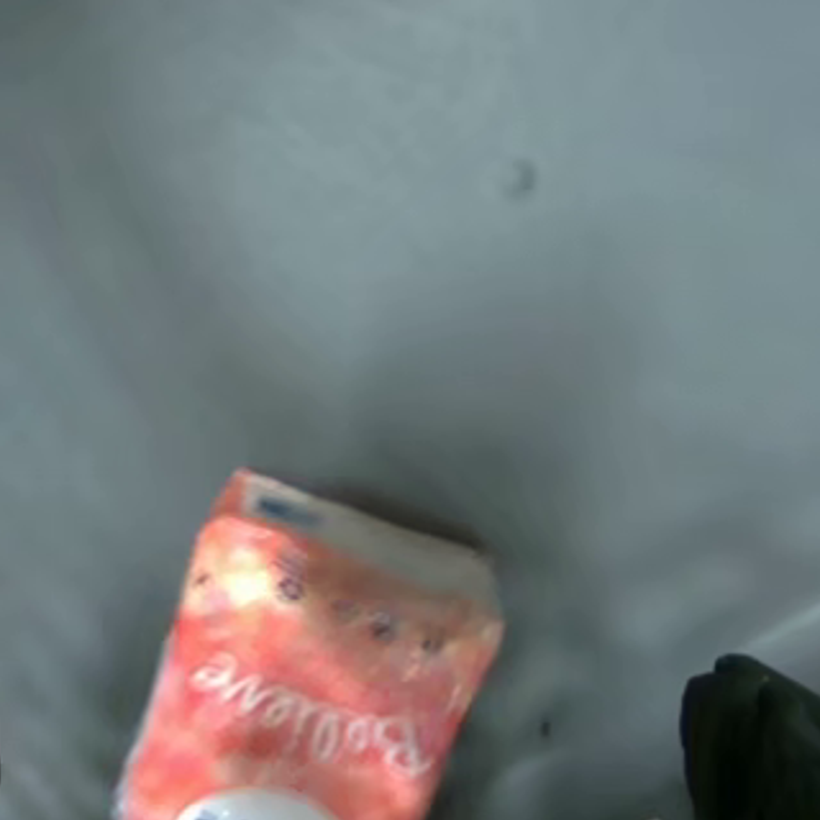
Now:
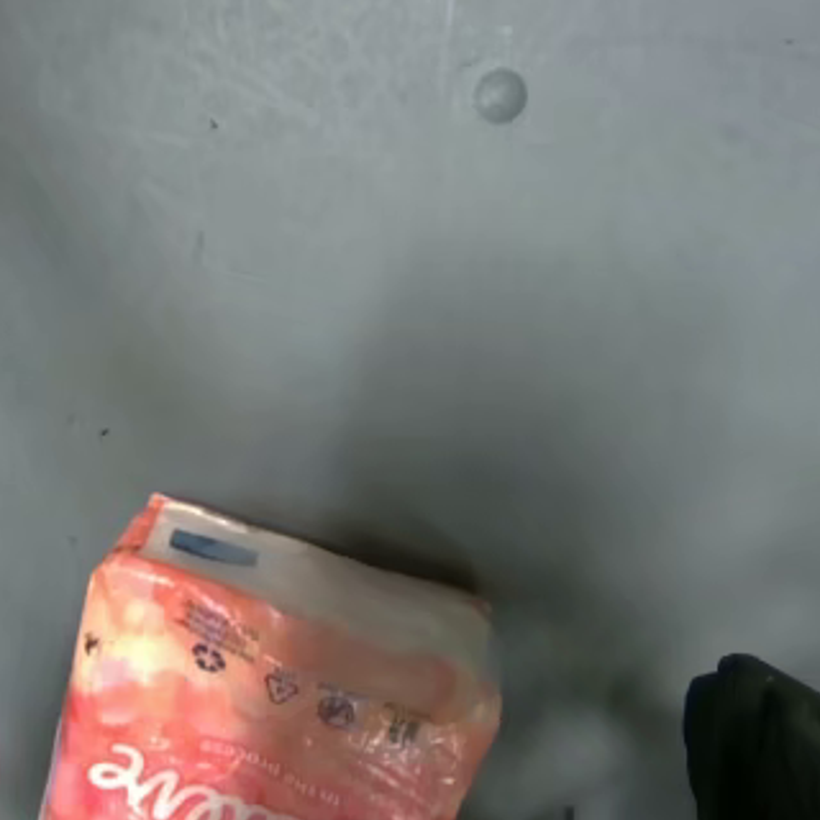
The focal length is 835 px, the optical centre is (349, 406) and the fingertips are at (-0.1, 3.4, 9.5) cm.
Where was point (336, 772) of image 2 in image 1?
[381, 676]
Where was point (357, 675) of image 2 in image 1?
[399, 605]
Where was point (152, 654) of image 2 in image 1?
[248, 587]
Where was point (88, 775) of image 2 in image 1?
[193, 677]
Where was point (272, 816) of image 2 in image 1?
[331, 708]
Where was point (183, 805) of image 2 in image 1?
[264, 700]
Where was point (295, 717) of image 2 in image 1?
[352, 634]
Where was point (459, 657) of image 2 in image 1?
[473, 594]
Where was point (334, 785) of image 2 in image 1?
[379, 685]
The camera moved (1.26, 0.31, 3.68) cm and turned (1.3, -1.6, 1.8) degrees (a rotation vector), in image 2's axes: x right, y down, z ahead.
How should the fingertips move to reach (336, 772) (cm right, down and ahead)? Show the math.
Same point in image 1: (381, 676)
Lens distortion: small
With the camera's turn undone = (381, 676) rotated by (-1.3, 1.6, -1.8) degrees = (414, 696)
Parallax in x = 414 - 336 = 78 px
Pixels from centre = 414 - 349 = 65 px
Depth = (focal length · move right - pixels from centre · move ahead) / parallax = (835 · 1.26 - 65 · 3.68) / 78 = (1052.1 - 239.2) / 78 = 812.9 / 78 = 10.4 cm
Right of the camera = (x - centre x) · depth / focal length = (336 - 349) · 10.4 / 835 = -0.2 cm
Down from the camera = (y - centre y) · depth / focal length = (772 - 406) · 10.4 / 835 = 4.6 cm
From the fingertips = (right, down, depth) - fingertips = (-0.2, 4.6, 10.4) - (-0.1, 3.4, 9.5) = (-0.1, 1.2, 0.9) cm
Between the fingers? maybe
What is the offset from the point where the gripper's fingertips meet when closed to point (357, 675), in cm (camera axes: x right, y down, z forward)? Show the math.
Same point in image 1: (399, 605)
Lens distortion: small
With the camera's turn undone = (399, 605) rotated by (-1.3, 1.6, -1.8) degrees = (429, 624)
Parallax in x = 429 - 357 = 72 px
Pixels from centre = 429 - 349 = 80 px
Depth = (focal length · move right - pixels from centre · move ahead) / parallax = (835 · 1.26 - 80 · 3.68) / 72 = (1052.1 - 294.4) / 72 = 757.7 / 72 = 10.5 cm
Right of the camera = (x - centre x) · depth / focal length = (357 - 349) · 10.5 / 835 = 0.1 cm
Down from the camera = (y - centre y) · depth / focal length = (675 - 406) · 10.5 / 835 = 3.4 cm
From the fingertips = (right, down, depth) - fingertips = (0.1, 3.4, 10.5) - (-0.1, 3.4, 9.5) = (0.2, 0.0, 1.0) cm
Between the fingers? maybe
